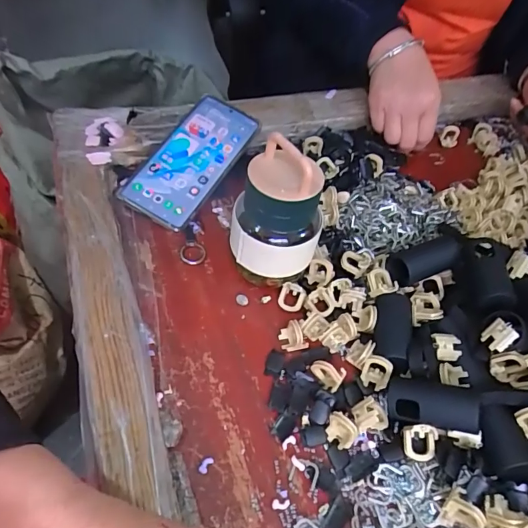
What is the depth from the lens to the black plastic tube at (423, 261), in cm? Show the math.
Edge pixels: (390, 274), (459, 247)
True size across the line of sight: about 6.7 cm
Size in the image = sqrt((459 - 390)^2 + (274 - 247)^2) = 74 px
Focal length: about 440 px
Depth = focal length * true size / size in the image = 440 * 6.7 / 74 = 39.8 cm
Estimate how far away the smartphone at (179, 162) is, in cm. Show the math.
Edge pixels: (231, 105), (146, 215)
True size across the line of sight: about 14.7 cm
Size in the image = sqrt((231 - 146)^2 + (215 - 105)^2) = 139 px
Depth = focal length * true size / size in the image = 440 * 14.7 / 139 = 46.5 cm
